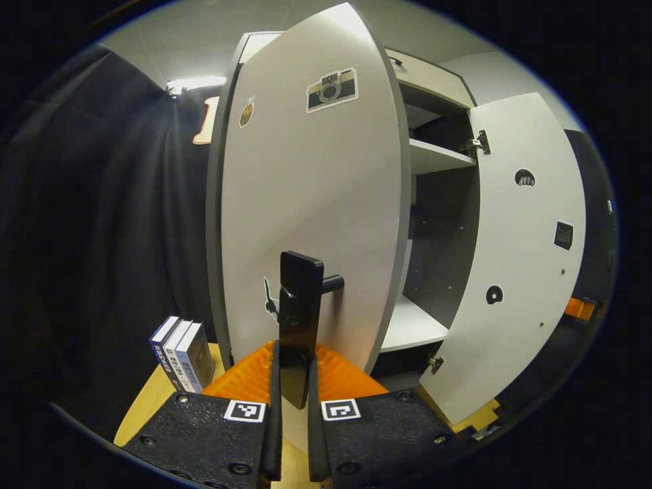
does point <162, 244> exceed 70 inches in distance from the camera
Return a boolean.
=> False
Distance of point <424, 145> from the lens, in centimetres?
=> 35 centimetres.
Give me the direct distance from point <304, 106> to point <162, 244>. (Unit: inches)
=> 37 inches.
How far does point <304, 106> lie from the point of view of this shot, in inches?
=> 5 inches.
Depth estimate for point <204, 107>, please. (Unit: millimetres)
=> 708 millimetres.
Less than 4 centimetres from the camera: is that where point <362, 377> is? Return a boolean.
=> False
